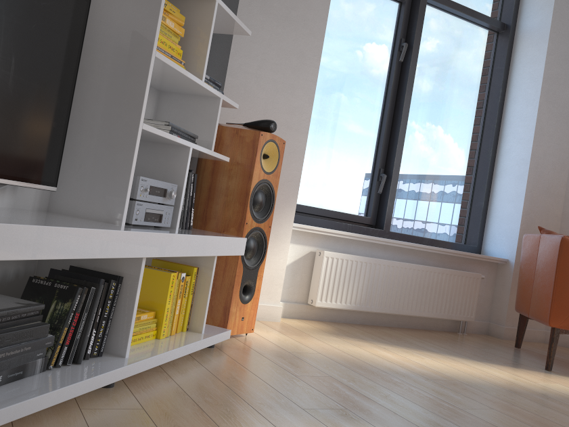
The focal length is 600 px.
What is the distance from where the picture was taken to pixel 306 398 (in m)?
2.13

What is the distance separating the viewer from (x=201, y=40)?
2.39m

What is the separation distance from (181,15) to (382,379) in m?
1.72

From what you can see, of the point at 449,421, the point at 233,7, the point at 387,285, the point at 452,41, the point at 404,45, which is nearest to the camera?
the point at 449,421

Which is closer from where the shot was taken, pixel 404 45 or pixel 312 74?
pixel 312 74

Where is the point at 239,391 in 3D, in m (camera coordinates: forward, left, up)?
(2.08, 0.16, -0.61)

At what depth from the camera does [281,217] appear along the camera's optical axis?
3.60m

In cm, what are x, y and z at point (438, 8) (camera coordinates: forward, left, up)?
(465, -120, 160)

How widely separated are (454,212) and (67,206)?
3523 millimetres

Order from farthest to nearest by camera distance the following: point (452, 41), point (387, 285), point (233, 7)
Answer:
point (452, 41), point (387, 285), point (233, 7)

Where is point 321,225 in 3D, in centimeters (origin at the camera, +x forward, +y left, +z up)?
(413, -25, -8)

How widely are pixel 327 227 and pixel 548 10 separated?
2465 millimetres

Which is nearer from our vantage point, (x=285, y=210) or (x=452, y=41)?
(x=285, y=210)

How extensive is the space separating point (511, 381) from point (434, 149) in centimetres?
215

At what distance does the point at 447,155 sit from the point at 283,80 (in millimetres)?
1843

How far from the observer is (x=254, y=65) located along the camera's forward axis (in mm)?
3446

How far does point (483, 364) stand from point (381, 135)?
1.82m

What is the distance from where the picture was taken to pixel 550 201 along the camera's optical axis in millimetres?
4712

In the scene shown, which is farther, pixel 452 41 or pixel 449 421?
pixel 452 41

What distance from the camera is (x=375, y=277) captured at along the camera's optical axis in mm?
4010

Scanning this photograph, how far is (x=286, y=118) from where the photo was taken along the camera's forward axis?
3568mm

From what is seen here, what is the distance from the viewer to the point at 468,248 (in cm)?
480

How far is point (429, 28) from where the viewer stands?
182 inches
